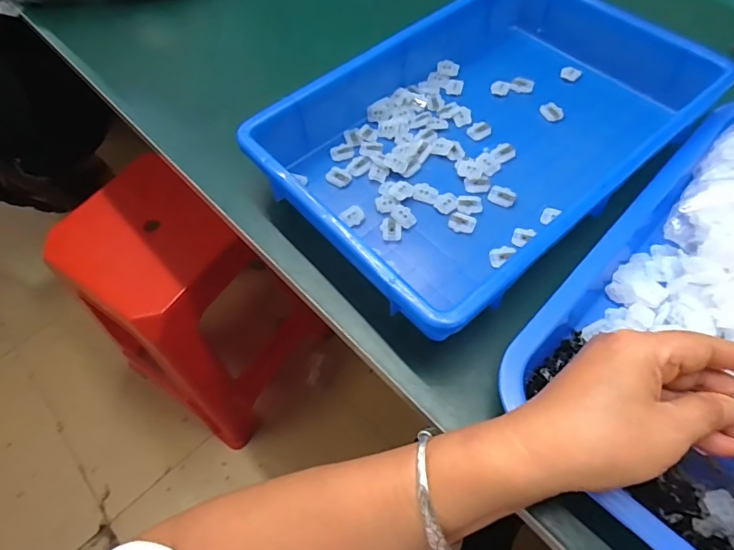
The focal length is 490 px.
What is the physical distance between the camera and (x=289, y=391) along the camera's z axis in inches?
42.28

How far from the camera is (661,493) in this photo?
1.001 ft

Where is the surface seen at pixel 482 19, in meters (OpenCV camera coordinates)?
(0.124, -0.276, 0.516)

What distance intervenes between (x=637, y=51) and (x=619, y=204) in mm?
182

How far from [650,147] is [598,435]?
30.0cm

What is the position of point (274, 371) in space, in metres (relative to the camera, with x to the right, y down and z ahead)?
(-0.188, 0.194, 1.010)

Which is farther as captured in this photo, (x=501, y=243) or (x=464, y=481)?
(x=501, y=243)

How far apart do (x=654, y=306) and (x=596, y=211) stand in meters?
0.091

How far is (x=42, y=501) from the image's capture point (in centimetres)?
118.0

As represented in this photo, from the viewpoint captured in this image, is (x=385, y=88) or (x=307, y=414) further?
(x=307, y=414)

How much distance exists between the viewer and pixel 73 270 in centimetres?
69.8

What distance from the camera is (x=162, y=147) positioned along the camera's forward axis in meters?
0.484

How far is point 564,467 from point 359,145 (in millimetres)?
326

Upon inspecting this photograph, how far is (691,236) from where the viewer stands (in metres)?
0.370

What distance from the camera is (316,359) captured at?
1.076 metres

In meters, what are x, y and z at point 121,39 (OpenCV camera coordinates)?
(-0.298, -0.287, 0.588)

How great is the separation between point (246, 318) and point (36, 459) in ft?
1.815

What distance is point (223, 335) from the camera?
1.137 m

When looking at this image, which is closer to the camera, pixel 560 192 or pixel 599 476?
pixel 599 476

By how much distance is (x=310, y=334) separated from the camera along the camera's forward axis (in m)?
1.045

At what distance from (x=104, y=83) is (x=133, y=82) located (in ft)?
0.127

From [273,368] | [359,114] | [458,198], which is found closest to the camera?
[458,198]

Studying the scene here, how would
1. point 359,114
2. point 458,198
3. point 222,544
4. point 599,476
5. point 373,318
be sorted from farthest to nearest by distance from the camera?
point 359,114 > point 458,198 > point 373,318 > point 222,544 > point 599,476
